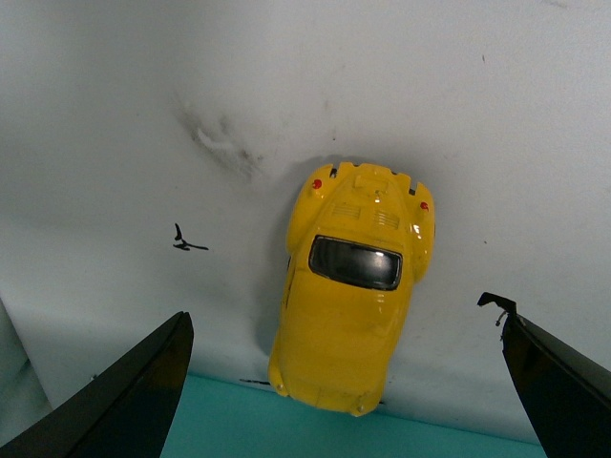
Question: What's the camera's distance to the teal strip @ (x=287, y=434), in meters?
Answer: Approximately 0.168 m.

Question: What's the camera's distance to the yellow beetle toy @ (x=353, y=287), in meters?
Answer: Approximately 0.107 m.

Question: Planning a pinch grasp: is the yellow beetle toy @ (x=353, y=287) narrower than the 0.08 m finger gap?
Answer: yes

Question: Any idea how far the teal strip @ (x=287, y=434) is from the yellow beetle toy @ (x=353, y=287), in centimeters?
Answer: approx 9.8 cm

